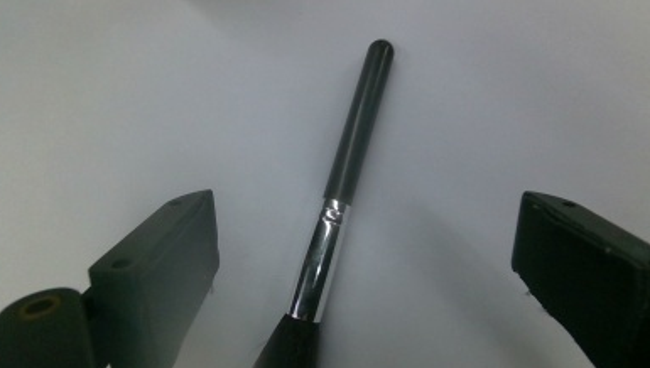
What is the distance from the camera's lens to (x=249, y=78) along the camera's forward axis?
0.567 ft

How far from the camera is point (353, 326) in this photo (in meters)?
0.142

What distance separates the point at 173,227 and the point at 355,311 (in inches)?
3.51

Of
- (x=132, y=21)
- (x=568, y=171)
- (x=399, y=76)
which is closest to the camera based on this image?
(x=568, y=171)

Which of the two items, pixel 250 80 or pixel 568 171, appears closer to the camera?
pixel 568 171

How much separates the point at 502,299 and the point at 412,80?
9.6 centimetres

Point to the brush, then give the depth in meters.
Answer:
(346, 178), 0.145 meters

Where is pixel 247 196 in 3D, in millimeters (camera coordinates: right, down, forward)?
(-34, 6, 160)

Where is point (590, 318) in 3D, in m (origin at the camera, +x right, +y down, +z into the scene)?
(0.054, 0.027, 0.073)

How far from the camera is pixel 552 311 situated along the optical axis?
8.4cm

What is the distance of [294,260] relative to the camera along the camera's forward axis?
0.496 feet

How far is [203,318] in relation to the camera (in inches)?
5.99

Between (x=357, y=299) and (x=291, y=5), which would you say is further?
(x=291, y=5)

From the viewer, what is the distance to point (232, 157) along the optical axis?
16.6 cm

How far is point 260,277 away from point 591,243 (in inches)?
4.58

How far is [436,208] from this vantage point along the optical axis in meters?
0.146

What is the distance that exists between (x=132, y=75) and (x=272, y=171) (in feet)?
0.298

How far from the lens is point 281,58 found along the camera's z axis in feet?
0.566
